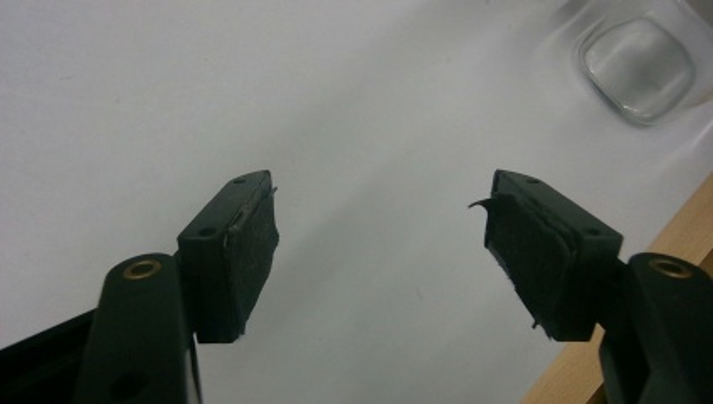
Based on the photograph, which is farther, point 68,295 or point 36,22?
point 36,22

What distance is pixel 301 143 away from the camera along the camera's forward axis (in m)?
0.21

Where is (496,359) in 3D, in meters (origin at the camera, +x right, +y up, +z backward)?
(0.074, -0.082, -0.188)

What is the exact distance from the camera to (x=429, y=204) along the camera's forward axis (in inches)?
8.08

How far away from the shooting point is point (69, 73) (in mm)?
206

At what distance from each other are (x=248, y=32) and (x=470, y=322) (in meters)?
0.21

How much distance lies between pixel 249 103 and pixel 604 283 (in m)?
0.19

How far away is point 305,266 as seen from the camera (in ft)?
0.63

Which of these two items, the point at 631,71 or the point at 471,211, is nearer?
the point at 471,211

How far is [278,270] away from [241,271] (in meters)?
0.11

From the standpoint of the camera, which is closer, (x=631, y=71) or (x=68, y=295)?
(x=68, y=295)

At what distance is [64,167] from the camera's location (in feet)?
0.63

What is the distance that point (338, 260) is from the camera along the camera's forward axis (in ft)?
0.63

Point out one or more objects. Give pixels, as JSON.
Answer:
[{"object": "glass jar", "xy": [639, 68]}]

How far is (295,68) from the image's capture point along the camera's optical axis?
21.9cm

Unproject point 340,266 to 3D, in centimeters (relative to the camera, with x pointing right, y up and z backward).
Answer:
(-0.8, -3.5, -19.3)

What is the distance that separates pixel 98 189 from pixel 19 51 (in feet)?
0.32

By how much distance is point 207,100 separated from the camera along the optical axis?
209mm
